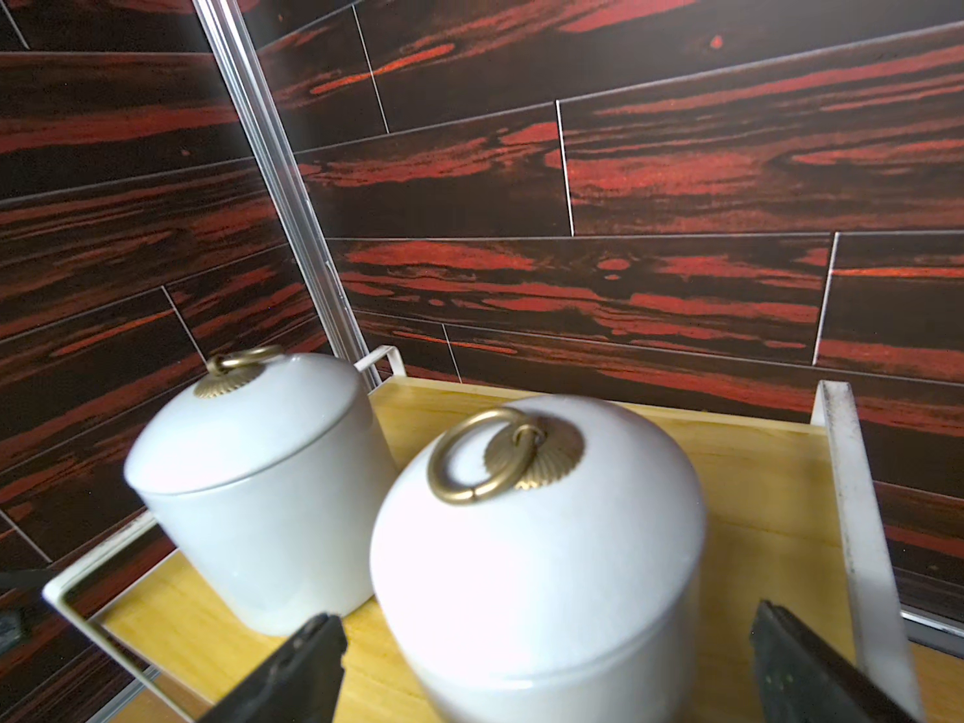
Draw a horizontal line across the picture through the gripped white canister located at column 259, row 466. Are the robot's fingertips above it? No.
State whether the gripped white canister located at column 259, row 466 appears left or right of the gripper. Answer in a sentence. From the hand's current position, the gripped white canister located at column 259, row 466 is to the left.
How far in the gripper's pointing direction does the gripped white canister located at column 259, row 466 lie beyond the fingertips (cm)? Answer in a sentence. Depth-wise, along the approach, the gripped white canister located at column 259, row 466 lies in front of the fingers by 4.4 cm.
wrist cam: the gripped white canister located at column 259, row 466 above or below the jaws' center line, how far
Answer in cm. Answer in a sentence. The gripper-frame vertical offset from the gripper line to the gripped white canister located at column 259, row 466 comes out to 0.9 cm up.
